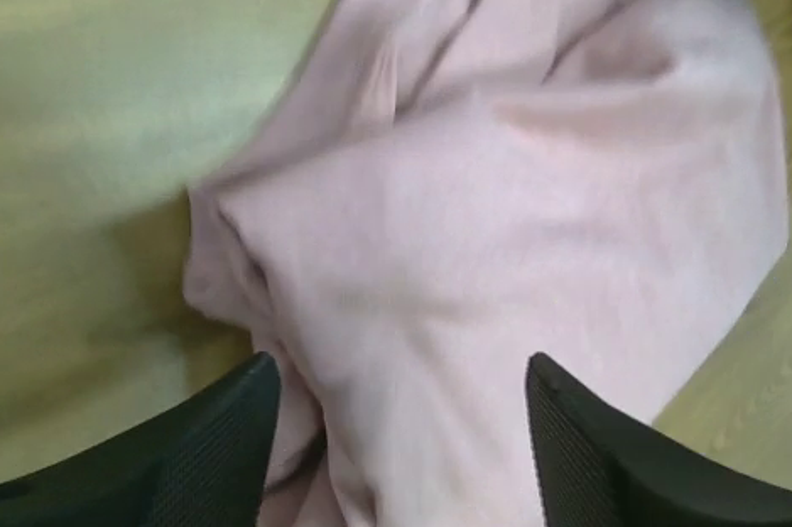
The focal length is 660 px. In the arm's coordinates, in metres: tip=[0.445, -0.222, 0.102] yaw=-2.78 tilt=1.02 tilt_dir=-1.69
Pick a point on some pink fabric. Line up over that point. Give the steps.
Pink fabric: pixel (517, 157)
Going straight down, the gripper lands at: (311, 350)
Gap right in the picture ≈ 0.083 m
Gap up in the picture ≈ 0.062 m
Picture right, in the arm's axes = (cos(yaw), sin(yaw)) = (cos(-2.78), sin(-2.78)) = (-0.935, -0.354)
Picture up, in the arm's axes = (-sin(yaw), cos(yaw)) = (0.354, -0.935)
Move = gap right × picture right + gap up × picture up = 0.083 × (-0.935, -0.354) + 0.062 × (0.354, -0.935) = (-0.056, -0.087) m
New position = tip + move = (0.445, -0.222) + (-0.056, -0.087) = (0.389, -0.309) m
Length of the move = √((-0.056)² + (-0.087)²) = 0.103 m
Lined up already (within 0.02 m)? 0.103 ≥ 0.02, so no
